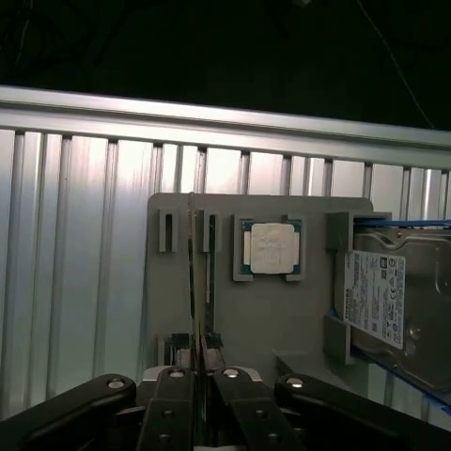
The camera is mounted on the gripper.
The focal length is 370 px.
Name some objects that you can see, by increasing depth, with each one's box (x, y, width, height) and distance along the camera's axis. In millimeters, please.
1. gray plastic holder: [198, 210, 25, 43], 302 mm
2. gray plastic holder: [323, 212, 69, 153], 310 mm
3. computer processor chip: [241, 220, 61, 54], 313 mm
4. gray plastic holder: [159, 209, 20, 44], 313 mm
5. gray plastic holder: [232, 213, 75, 69], 314 mm

